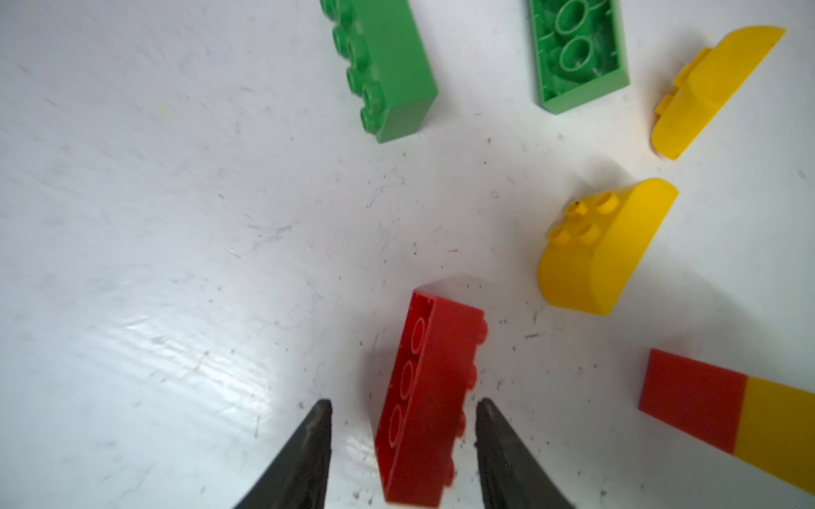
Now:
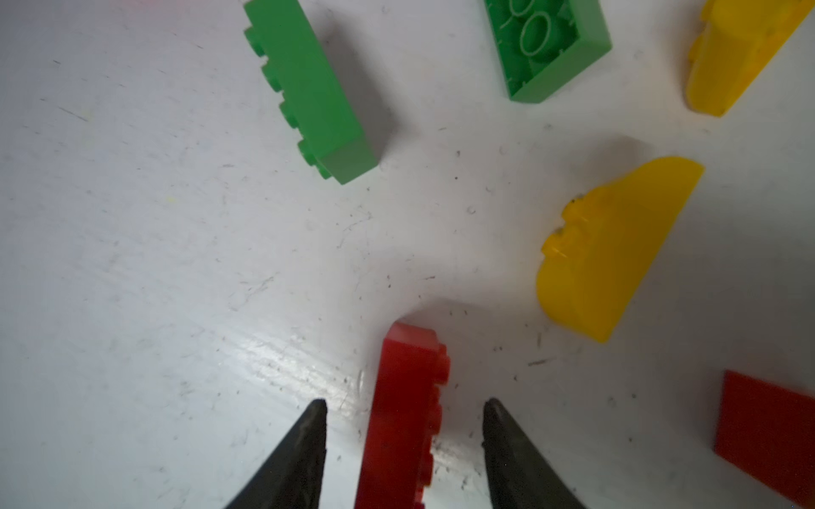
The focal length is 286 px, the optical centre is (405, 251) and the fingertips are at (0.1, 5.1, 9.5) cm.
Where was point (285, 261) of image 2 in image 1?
[307, 211]
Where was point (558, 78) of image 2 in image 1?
[582, 98]
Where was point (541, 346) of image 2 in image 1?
[536, 322]
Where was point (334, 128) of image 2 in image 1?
[411, 79]
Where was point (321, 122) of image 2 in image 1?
[398, 69]
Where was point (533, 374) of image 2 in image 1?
[528, 345]
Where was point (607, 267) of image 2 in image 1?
[615, 256]
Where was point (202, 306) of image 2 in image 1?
[193, 248]
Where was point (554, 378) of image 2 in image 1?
[543, 349]
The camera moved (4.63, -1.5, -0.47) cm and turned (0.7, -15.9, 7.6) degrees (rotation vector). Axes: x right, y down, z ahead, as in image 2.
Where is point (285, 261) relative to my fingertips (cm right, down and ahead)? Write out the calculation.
Same point in image 1: (307, 211)
Lens distortion: small
Corrected for the turn = (307, 211) rotated by (-0.7, 15.9, -7.6) degrees = (386, 224)
Parallax in x = 386 - 285 = 101 px
Pixels from centre = 386 - 405 = -19 px
Depth = (focal length * move right - pixels from centre * move ahead) / parallax = (286 * 4.63 - (-19) * (-0.47)) / 101 = (1324.18 - 8.93) / 101 = 1315.25 / 101 = 13.0 cm
Right of the camera = (x - centre x) * depth / focal length = (285 - 405) * 13.0 / 286 = -5.5 cm
Down from the camera = (y - centre y) * depth / focal length = (261 - 251) * 13.0 / 286 = 0.5 cm
Offset = (right, down, depth) - fingertips = (-5.5, 0.5, 13.0) - (0.1, 5.1, 9.5) = (-5.6, -4.6, 3.5) cm
Is that point where the fingertips would close? no
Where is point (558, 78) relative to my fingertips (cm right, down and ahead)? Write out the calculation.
Same point in image 1: (582, 98)
Lens distortion: small
Corrected for the turn = (582, 98) rotated by (-0.7, 15.9, -7.6) degrees = (686, 33)
Parallax in x = 686 - 558 = 128 px
Pixels from centre = 686 - 405 = 281 px
Depth = (focal length * move right - pixels from centre * move ahead) / parallax = (286 * 4.63 - 281 * (-0.47)) / 128 = (1324.18 - (-132.07)) / 128 = 1456.25 / 128 = 11.4 cm
Right of the camera: about 6.2 cm
Down from the camera: about -6.5 cm
Offset = (right, down, depth) - fingertips = (6.2, -6.5, 11.4) - (0.1, 5.1, 9.5) = (6.1, -11.6, 1.9) cm
Is that point where the fingertips would close? no
